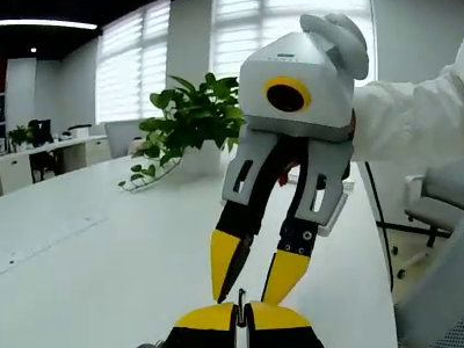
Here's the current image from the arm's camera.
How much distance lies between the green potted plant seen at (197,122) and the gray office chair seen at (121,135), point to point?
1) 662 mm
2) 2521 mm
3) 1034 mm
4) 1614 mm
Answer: 3
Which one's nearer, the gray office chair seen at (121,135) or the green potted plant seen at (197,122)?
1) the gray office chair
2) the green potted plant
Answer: 2
